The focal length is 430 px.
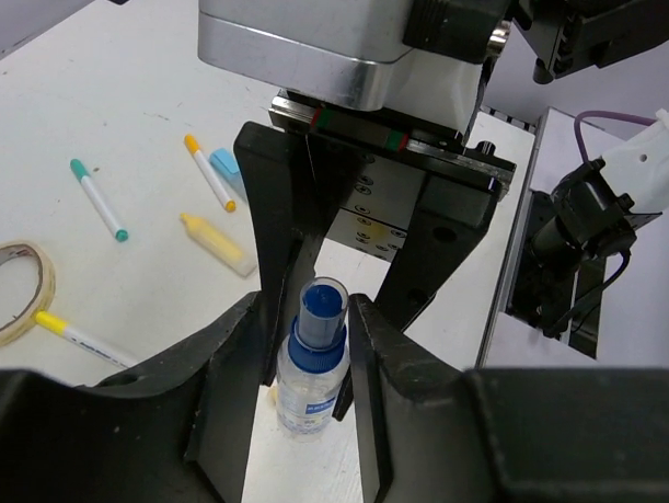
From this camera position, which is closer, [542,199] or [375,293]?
[375,293]

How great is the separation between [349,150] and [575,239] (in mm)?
410

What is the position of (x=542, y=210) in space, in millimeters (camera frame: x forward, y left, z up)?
(573, -274, 53)

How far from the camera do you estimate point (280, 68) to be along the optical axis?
0.085 m

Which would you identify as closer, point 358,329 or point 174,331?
point 358,329

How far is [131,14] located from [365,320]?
2.368 ft

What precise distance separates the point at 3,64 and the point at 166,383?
68.0 cm

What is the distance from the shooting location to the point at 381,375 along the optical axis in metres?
0.078

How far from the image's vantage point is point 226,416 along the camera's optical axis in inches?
3.70

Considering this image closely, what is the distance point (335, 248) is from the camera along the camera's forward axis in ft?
1.628

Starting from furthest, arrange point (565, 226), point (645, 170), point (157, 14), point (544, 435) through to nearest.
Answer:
1. point (157, 14)
2. point (565, 226)
3. point (645, 170)
4. point (544, 435)

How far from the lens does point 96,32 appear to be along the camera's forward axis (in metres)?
0.608

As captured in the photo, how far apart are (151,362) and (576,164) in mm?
699

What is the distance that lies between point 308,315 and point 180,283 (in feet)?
1.071

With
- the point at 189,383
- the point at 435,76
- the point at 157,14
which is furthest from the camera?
the point at 157,14

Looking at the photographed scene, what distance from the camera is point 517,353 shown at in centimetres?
47.0

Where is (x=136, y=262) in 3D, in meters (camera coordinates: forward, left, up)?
(0.443, 0.208, -0.011)

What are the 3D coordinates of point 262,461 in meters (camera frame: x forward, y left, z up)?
(0.373, 0.064, -0.185)

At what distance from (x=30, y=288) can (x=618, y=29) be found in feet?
1.606

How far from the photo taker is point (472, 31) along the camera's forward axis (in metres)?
0.082

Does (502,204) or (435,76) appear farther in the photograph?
(502,204)

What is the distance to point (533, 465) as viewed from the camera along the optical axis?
0.100 ft

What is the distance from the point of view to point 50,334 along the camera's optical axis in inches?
15.40
